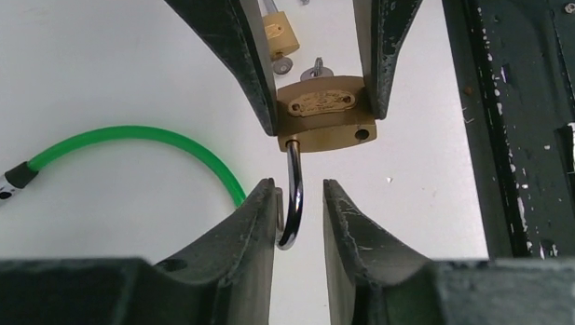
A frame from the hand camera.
1. How far is the surface at 67,25 from me, looking through this camera (mm)? A rough figure will do.
About 435 mm
2. how far away is the surface at 485,37 from the camera in this shot
I need it in mm. A rough figure will do.
About 347 mm
3. I want the depth gap: how far behind the surface at 99,288 is the surface at 486,229 (mm)? A rough figure will do.
About 291 mm
4. Tell me the distance between the surface at 99,288 and the surface at 513,196. I need it in mm. A rough figure will do.
About 353 mm
5. Measure the straight-line distance from the surface at 67,25 to the surface at 190,197. I need it in mm. A rough figure will do.
About 244 mm
6. how far away is the surface at 90,206 from the camera in this shot
I need it in mm. A rough figure will do.
About 390 mm
7. hey which is further back, the surface at 513,196 or the surface at 190,197
The surface at 190,197
